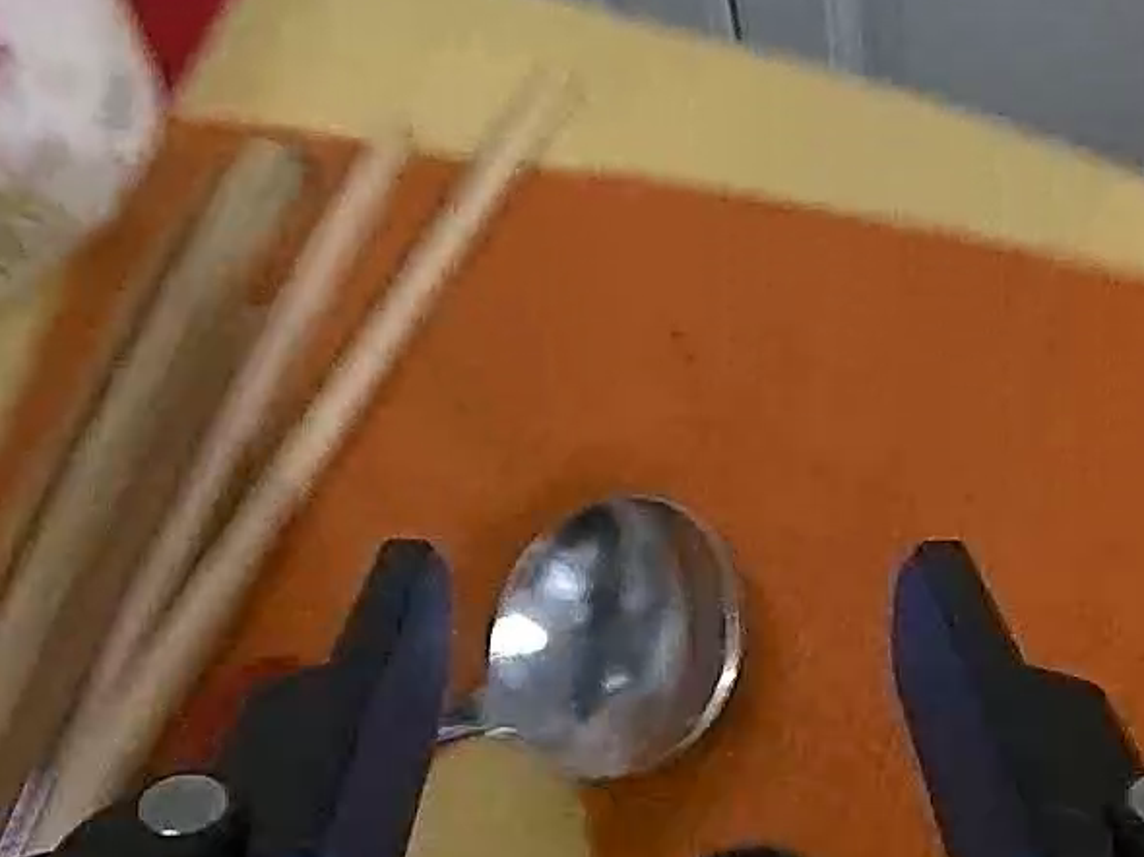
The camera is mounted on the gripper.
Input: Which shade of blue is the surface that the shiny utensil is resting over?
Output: It's mostly orange, not blue
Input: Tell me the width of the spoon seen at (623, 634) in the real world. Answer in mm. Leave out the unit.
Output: 34
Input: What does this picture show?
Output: A shiny metal spoon lies between two dark gripper fingers on an orange and yellow surface, with several long wooden sticks to the left and a blurry whitish object in the top left corner.
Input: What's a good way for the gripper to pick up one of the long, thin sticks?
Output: Pinch it gently across its middle
